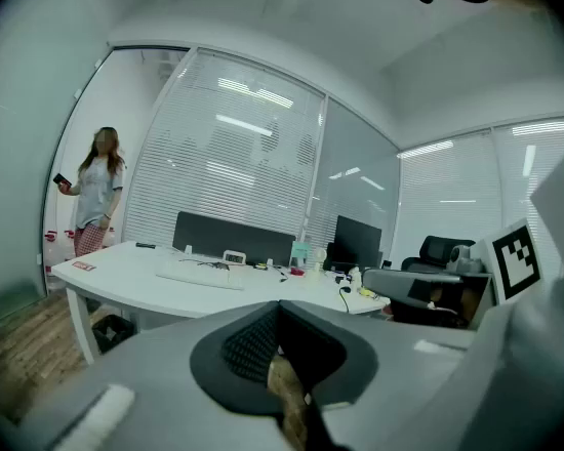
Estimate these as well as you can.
**How far back from the lens is the surface at column 295, row 119, in centimeters? Format: JSON**
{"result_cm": 117.5}

**Tell me the distance between the camera and the surface at column 151, row 219. Answer in centimeters. Format: JSON**
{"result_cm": 80.5}

**how far apart the surface at column 326, row 87 and the surface at column 273, row 170
Answer in centimeters. Format: JSON**
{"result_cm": 117.1}

**need distance the surface at column 378, row 206 to the surface at column 295, row 119
Answer in centimeters. Format: JSON**
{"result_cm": 125.6}

**Identify whichever of the surface at column 326, row 87 and the surface at column 244, row 209 lies farther from the camera. Format: JSON**
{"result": "surface at column 326, row 87"}

**Judging from the image, how far is the surface at column 244, row 209 from the surface at column 151, row 219, in centimeters? Format: JSON**
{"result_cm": 61.6}

